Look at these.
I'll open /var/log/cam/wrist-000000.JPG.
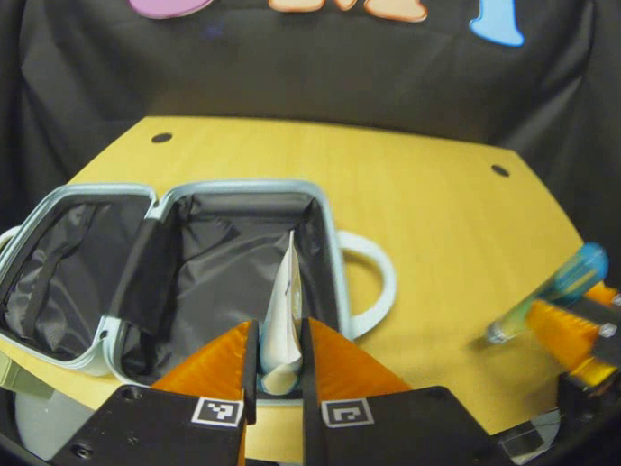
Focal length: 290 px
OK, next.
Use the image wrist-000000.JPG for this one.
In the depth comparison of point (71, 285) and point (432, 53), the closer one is point (71, 285).
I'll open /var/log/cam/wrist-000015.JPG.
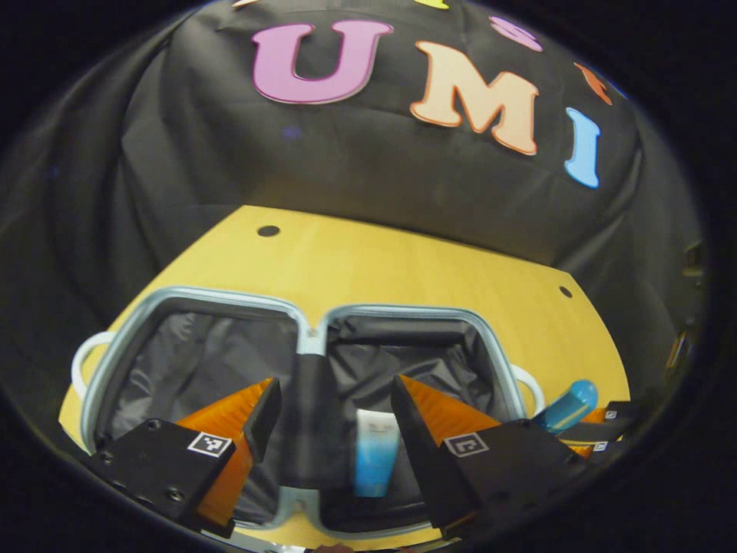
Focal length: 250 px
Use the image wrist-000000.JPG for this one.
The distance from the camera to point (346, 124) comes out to 66.4 centimetres.
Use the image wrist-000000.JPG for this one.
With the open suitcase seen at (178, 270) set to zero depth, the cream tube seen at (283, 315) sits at -21.1 centimetres.
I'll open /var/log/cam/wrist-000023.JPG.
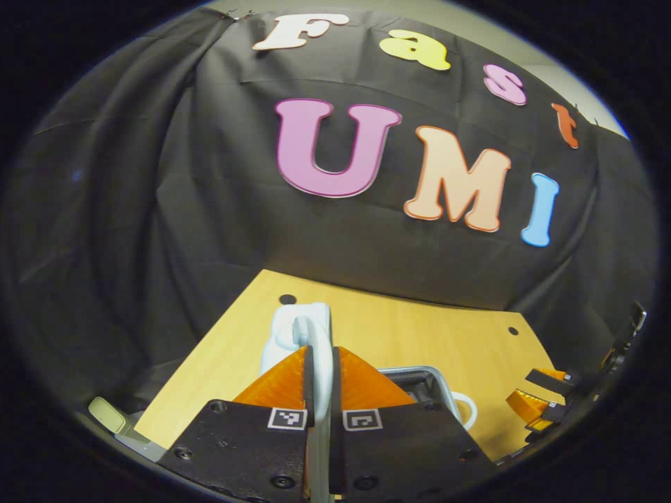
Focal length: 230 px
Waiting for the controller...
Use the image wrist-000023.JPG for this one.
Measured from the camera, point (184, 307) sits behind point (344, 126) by 25.2 centimetres.
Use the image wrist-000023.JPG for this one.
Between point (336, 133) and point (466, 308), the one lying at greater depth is point (466, 308).
